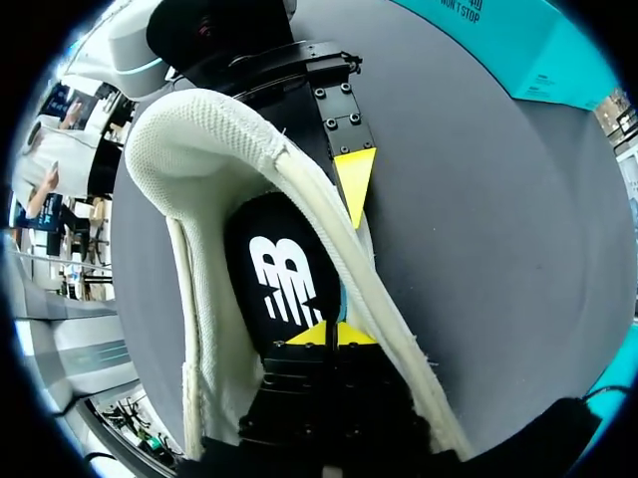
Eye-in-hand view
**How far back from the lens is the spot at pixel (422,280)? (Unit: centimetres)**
approximately 12.6 cm

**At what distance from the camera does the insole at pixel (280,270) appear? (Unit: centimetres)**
approximately 10.4 cm

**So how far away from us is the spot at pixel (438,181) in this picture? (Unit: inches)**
approximately 5.0 in

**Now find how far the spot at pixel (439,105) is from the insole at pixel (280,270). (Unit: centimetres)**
approximately 17.5 cm

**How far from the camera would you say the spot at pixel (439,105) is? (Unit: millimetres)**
approximately 129 mm

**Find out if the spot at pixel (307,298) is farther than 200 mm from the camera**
no

